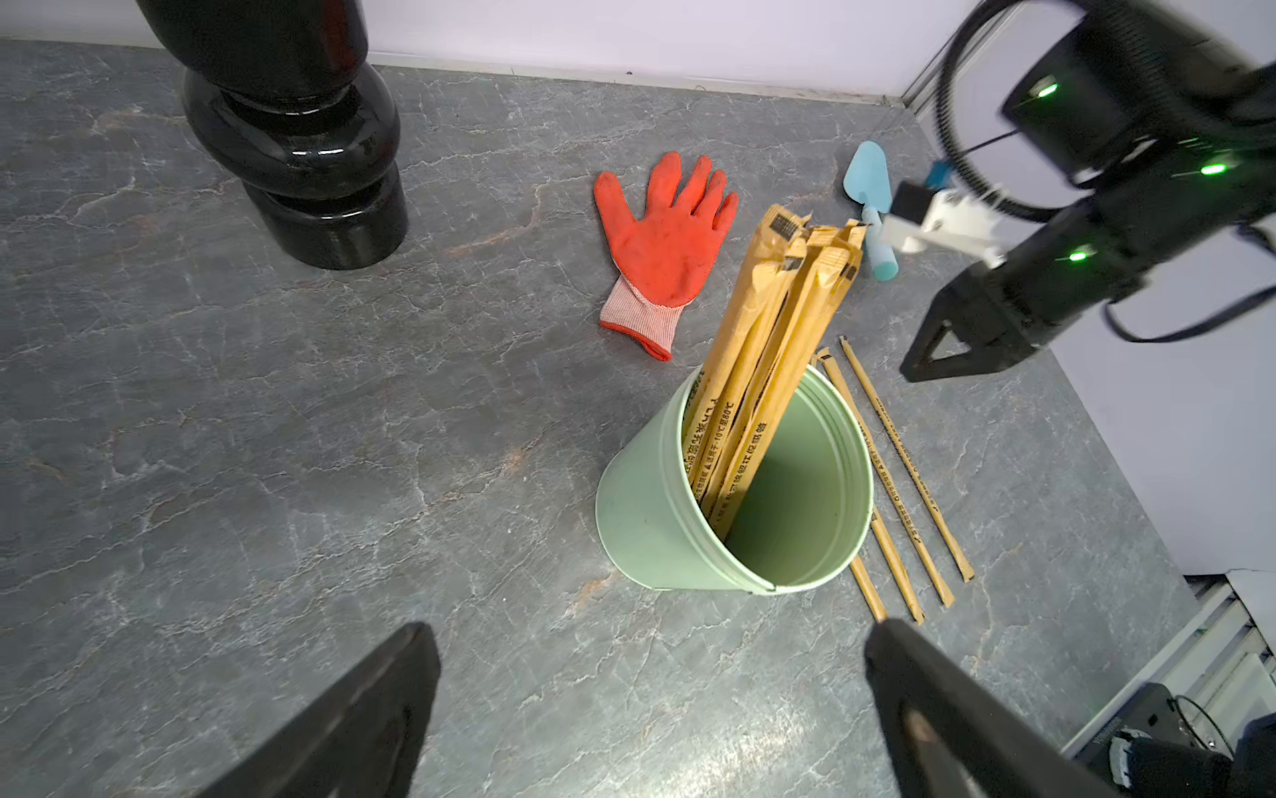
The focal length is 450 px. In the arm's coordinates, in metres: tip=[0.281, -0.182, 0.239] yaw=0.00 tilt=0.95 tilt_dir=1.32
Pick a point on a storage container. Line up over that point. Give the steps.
Storage container: pixel (656, 511)
Where the gripper would land: (530, 628)
Offset right in the image ≈ 0.039 m
Offset up in the image ≈ 0.047 m
Image right, in the arm's axes = (cos(yaw), sin(yaw)) = (cos(0.00), sin(0.00)) = (1.000, 0.000)
Image up, in the arm's axes = (-sin(yaw), cos(yaw)) = (0.000, 1.000)
Move = offset right · image right + offset up · image up = 0.039 · (1.000, 0.000) + 0.047 · (0.000, 1.000) = (0.039, 0.047) m
Goal = tip + move = (0.281, -0.182) + (0.039, 0.047) = (0.320, -0.135) m
Length of the move = √(0.039² + 0.047²) = 0.061 m
Lined up before moving (within 0.02 m)? 0.061 ≥ 0.02, so no
